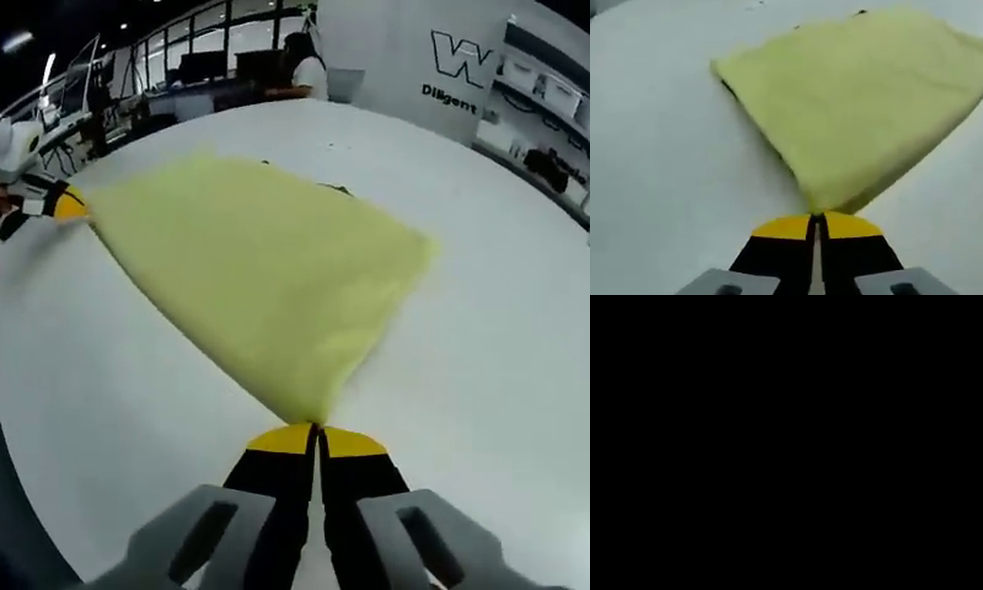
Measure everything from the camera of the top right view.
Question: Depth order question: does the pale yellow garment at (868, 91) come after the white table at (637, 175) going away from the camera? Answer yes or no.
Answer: Yes.

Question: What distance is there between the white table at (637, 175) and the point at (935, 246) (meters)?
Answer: 0.219 m.

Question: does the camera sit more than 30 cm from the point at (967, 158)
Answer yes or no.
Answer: No.

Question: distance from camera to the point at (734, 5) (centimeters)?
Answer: 38.9 cm.

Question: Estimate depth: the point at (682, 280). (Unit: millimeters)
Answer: 121 mm.

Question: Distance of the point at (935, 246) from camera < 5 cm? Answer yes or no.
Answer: No.

